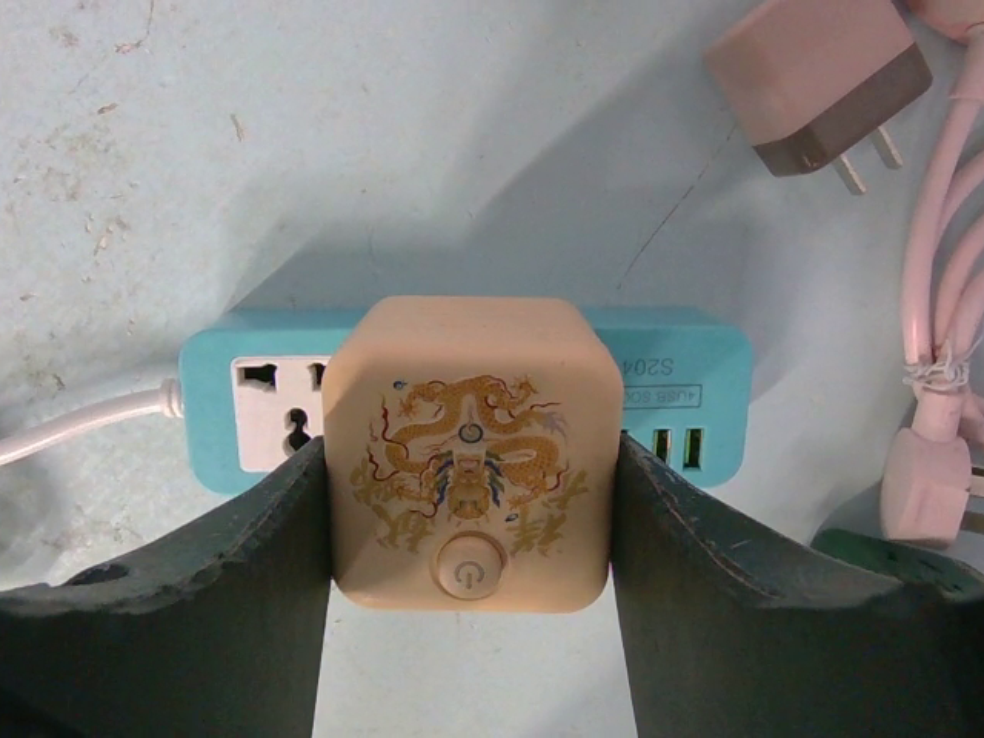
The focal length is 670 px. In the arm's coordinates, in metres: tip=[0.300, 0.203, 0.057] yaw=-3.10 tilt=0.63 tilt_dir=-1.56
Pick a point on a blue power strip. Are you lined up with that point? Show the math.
Blue power strip: pixel (683, 357)
Going straight down, the gripper lands at: (471, 449)
Offset right in the picture ≈ 0.060 m
Offset up in the picture ≈ 0.012 m
Picture right, in the arm's axes = (cos(yaw), sin(yaw)) = (cos(-3.10), sin(-3.10)) = (-0.999, -0.042)
Picture up, in the arm's axes = (-sin(yaw), cos(yaw)) = (0.042, -0.999)
Move = offset right * picture right + offset up * picture up = 0.060 * (-0.999, -0.042) + 0.012 * (0.042, -0.999) = (-0.059, -0.015) m
Target = tip + move = (0.300, 0.203) + (-0.059, -0.015) = (0.241, 0.188) m
Length of the move = sqrt((-0.059)^2 + (-0.015)^2) = 0.061 m
Lined up (within 0.02 m)? 0.061 >= 0.02, so no
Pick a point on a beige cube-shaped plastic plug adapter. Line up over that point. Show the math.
Beige cube-shaped plastic plug adapter: pixel (471, 380)
Going straight down, the gripper lands at: (471, 449)
Offset right in the picture ≈ 0.000 m
Offset up in the picture ≈ 0.023 m
Picture right, in the arm's axes = (cos(yaw), sin(yaw)) = (cos(-3.10), sin(-3.10)) = (-0.999, -0.042)
Picture up, in the arm's axes = (-sin(yaw), cos(yaw)) = (0.042, -0.999)
Move = offset right * picture right + offset up * picture up = 0.000 * (-0.999, -0.042) + 0.023 * (0.042, -0.999) = (0.001, -0.023) m
Target = tip + move = (0.300, 0.203) + (0.001, -0.023) = (0.301, 0.180) m
Length of the move = sqrt(0.001^2 + (-0.023)^2) = 0.023 m
Already lined up (within 0.02 m)? 0.023 >= 0.02, so no
